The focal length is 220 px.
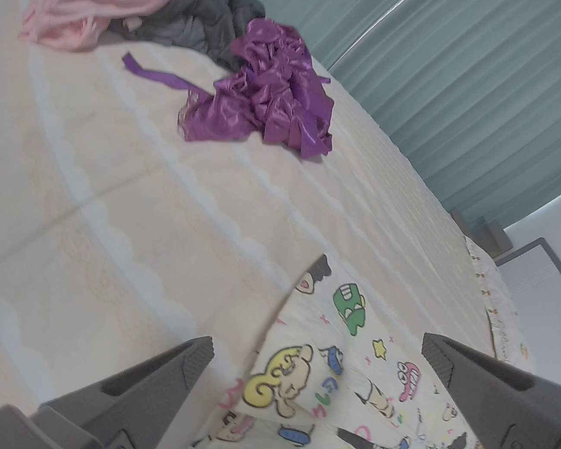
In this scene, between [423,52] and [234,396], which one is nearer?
[234,396]

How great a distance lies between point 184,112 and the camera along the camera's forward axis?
0.206 meters

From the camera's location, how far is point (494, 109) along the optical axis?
2.812 feet

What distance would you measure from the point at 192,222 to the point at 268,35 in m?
0.323

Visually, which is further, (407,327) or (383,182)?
(383,182)

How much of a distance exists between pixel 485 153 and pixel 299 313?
1608 millimetres

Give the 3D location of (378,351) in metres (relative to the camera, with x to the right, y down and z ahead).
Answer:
(0.090, 0.123, 0.182)

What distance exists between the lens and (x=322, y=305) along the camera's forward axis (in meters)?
0.176

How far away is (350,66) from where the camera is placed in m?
1.124

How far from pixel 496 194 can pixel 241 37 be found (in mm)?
1780

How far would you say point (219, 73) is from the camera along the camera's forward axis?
308 mm

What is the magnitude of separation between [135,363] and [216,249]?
89mm

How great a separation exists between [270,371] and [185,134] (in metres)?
0.207

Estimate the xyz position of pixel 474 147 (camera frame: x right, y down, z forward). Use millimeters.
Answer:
(1187, -501, 1029)

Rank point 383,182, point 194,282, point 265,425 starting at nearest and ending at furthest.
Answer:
point 265,425, point 194,282, point 383,182

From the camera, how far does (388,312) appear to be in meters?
0.236

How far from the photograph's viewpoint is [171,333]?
114mm

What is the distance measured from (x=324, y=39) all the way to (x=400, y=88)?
0.537 metres

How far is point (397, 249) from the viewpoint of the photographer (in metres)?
0.341

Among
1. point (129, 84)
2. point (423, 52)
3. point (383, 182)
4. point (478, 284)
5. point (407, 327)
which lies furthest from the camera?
point (423, 52)

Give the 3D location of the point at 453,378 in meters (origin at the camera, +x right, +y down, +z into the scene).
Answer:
(0.060, 0.056, 0.054)

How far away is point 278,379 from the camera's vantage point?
0.373ft

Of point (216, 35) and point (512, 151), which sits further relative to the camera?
point (512, 151)
